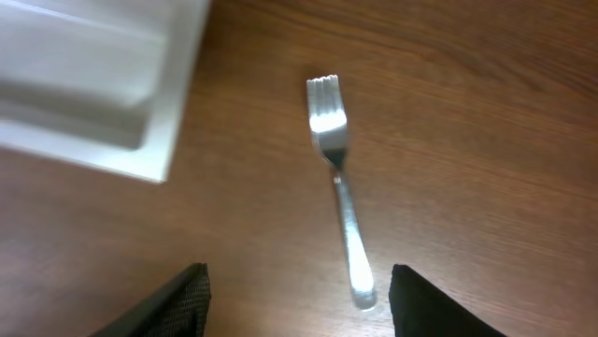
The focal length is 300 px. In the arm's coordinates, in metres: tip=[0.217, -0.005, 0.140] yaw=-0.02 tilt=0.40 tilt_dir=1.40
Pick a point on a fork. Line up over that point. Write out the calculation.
Fork: at (324, 99)
Where the gripper would land: (285, 204)
Offset right in the picture ≈ 0.030 m
Offset up in the picture ≈ 0.084 m
Picture right, in the arm's axes = (cos(yaw), sin(yaw)) = (cos(-0.02), sin(-0.02)) = (1.000, -0.020)
Picture up, in the arm's axes = (-sin(yaw), cos(yaw)) = (0.020, 1.000)
Move = offset right * picture right + offset up * picture up = 0.030 * (1.000, -0.020) + 0.084 * (0.020, 1.000) = (0.032, 0.083) m
New position = tip + move = (0.217, -0.005) + (0.032, 0.083) = (0.249, 0.078) m
Distance to move = sqrt(0.032^2 + 0.083^2) = 0.089 m
Lined up before moving (within 0.02 m)? 0.089 >= 0.02, so no
